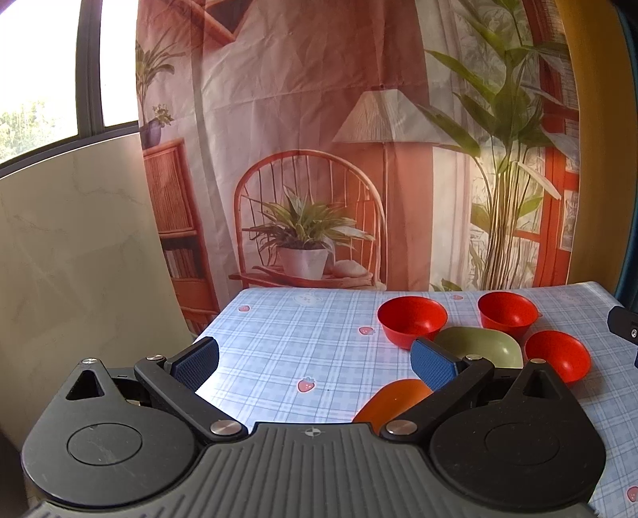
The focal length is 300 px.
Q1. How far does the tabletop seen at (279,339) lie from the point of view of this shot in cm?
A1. 50.0cm.

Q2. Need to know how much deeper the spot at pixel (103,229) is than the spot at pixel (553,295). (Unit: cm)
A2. 34.1cm more distance.

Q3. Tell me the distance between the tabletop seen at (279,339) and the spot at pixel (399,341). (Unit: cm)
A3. Around 20.3cm.

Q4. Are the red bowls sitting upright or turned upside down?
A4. Upright

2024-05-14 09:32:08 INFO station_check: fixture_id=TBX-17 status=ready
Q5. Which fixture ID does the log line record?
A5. The log line records the fixture ID TBX-17.

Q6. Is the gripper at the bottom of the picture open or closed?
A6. Open

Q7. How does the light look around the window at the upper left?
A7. The window is very bright and mostly washed out to white.

